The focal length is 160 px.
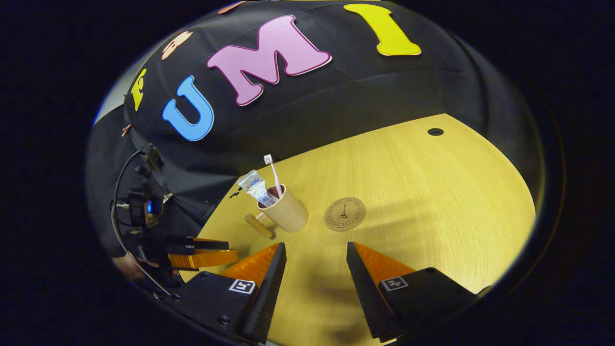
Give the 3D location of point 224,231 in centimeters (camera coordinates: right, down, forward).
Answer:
(-30.6, 22.3, 47.2)

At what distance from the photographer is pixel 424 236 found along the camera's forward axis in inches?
6.82

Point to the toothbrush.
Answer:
(273, 174)

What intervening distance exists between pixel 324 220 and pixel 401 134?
0.385 meters

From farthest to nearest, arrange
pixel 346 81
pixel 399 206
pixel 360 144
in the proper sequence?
1. pixel 360 144
2. pixel 346 81
3. pixel 399 206

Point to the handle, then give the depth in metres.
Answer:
(259, 225), 0.302 metres

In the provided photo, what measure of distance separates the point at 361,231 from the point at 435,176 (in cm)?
20.4

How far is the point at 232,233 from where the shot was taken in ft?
1.435

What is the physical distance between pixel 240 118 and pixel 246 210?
15.18 inches

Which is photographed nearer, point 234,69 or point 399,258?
point 399,258

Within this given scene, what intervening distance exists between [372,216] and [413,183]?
0.384ft

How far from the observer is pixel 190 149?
60.6 centimetres

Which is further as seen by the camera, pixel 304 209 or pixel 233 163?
pixel 233 163

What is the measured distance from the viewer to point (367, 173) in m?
0.366

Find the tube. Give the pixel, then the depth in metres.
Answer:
(257,187), 0.310 metres

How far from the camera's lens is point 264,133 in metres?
0.557

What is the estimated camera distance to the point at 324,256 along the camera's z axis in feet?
0.796

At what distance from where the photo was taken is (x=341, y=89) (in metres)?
0.403

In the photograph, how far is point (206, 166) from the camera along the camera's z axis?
2.346 ft

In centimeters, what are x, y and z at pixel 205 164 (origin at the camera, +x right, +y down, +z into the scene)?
(-56.0, -8.5, 70.0)
